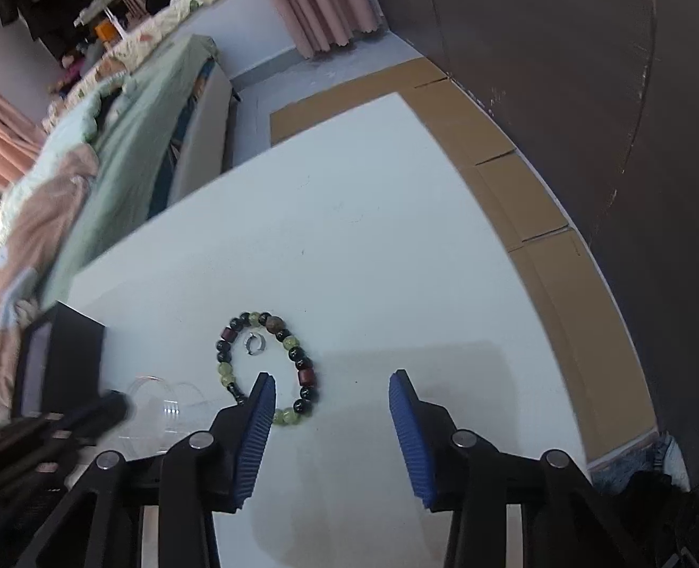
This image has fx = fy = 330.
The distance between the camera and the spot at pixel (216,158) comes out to 93 cm.
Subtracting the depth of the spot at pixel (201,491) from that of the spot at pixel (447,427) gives 2 cm.
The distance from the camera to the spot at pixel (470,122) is 82 cm.
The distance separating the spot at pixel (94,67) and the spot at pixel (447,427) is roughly 210 cm.
